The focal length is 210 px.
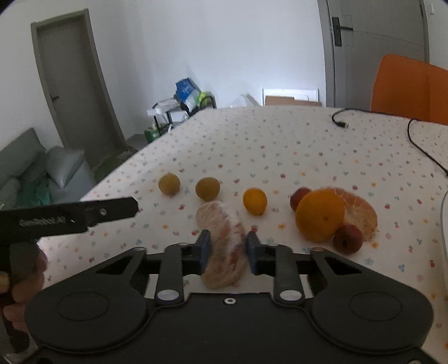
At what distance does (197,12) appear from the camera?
4.483 ft

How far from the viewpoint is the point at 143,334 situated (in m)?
0.04

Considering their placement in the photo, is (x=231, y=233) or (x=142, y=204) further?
(x=142, y=204)

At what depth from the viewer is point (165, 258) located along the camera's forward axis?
0.263ft

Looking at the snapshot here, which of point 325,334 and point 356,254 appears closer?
point 325,334

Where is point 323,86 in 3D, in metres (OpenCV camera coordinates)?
(0.736, -0.787, 1.406)

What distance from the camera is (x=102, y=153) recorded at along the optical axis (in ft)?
7.63

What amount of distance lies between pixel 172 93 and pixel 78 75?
4.164 feet

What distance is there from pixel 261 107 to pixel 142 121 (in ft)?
7.71

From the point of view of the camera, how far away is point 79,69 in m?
1.71

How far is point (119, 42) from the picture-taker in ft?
5.82

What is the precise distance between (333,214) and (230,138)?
0.26 meters

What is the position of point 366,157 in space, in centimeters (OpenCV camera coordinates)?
(19.7, -4.0, 25.5)

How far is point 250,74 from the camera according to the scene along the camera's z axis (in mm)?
1605

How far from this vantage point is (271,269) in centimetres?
8.9

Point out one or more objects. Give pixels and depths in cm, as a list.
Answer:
- flowered tablecloth [252,145]: 33.0 cm
- peeled pomelo wedge [224,241]: 12.5 cm

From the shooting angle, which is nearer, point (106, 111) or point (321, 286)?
point (321, 286)

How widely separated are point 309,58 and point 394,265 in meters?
1.65
